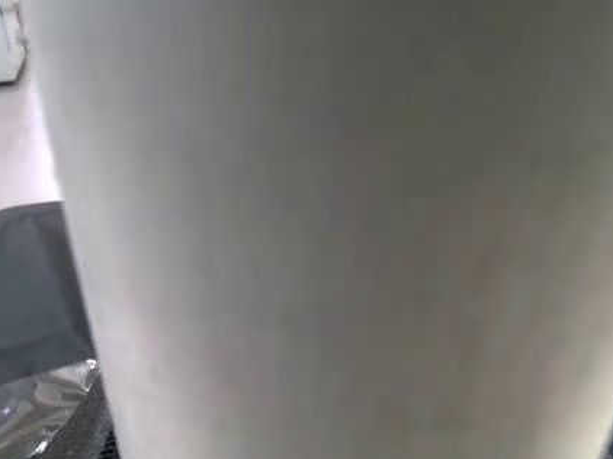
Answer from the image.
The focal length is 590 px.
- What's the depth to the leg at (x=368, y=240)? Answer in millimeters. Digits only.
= 44
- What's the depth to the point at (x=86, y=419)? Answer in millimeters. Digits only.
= 68
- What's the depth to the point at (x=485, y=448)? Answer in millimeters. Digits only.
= 53
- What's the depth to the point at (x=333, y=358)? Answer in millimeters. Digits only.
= 48
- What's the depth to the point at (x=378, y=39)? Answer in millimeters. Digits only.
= 39
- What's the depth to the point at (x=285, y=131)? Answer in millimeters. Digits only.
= 41
